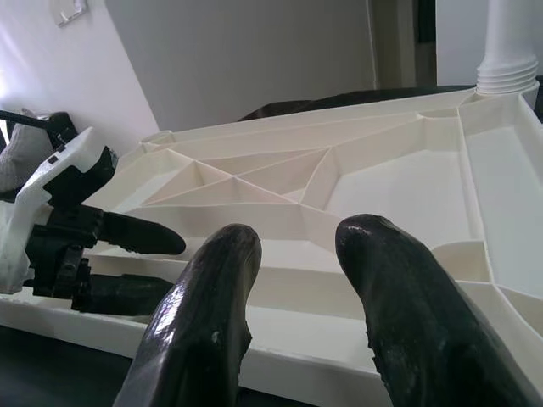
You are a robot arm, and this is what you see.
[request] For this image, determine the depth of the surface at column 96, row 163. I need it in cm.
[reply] I'd say 20.0 cm.
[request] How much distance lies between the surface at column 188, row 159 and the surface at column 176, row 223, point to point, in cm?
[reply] I'd say 13.8 cm.
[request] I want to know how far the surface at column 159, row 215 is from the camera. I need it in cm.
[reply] 29.7 cm.
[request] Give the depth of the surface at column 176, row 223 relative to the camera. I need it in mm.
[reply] Its depth is about 292 mm.
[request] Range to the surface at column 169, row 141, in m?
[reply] About 0.450 m from the camera.
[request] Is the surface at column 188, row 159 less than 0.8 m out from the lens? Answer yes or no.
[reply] yes
